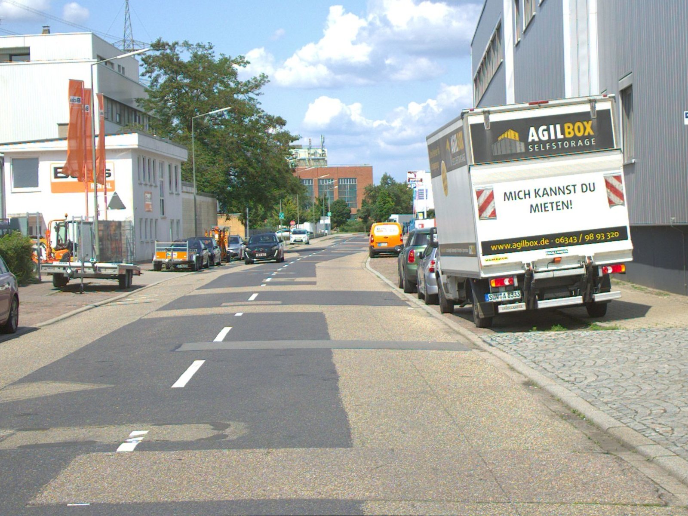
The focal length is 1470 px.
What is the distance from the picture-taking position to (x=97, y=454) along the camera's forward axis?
10.1m

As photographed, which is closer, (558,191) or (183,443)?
(183,443)

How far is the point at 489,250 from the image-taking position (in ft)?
69.7

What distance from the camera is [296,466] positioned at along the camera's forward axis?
9.53m

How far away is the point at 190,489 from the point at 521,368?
327 inches

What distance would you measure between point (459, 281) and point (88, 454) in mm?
15979

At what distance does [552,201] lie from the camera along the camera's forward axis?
2124cm

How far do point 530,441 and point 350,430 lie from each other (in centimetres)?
138

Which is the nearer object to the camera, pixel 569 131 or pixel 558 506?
pixel 558 506

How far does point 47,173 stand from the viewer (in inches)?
2781

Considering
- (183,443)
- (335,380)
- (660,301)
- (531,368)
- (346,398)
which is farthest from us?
(660,301)

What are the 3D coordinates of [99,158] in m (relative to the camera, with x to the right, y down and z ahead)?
(-10.43, -4.22, 62.81)

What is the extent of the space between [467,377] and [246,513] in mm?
7706

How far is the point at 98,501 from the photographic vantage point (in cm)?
842

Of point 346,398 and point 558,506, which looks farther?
point 346,398

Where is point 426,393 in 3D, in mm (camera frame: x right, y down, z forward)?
(771, 1257, 13768)

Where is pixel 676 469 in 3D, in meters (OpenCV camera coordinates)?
(2.12, 1.34, 9.43)

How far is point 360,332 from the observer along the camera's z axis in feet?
72.5

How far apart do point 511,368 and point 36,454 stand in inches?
293

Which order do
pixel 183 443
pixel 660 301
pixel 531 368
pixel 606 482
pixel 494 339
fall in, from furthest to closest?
pixel 660 301 → pixel 494 339 → pixel 531 368 → pixel 183 443 → pixel 606 482

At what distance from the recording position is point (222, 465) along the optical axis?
31.5ft

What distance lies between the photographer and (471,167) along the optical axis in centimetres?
2248

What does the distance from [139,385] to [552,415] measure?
4424mm
